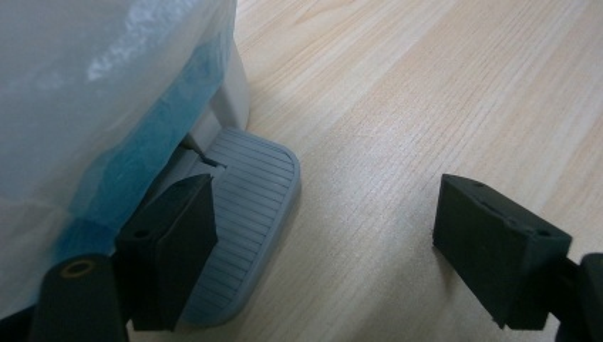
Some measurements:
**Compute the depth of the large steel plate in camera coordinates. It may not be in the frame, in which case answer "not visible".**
not visible

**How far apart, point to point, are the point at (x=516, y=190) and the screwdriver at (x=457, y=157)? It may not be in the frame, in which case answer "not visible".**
not visible

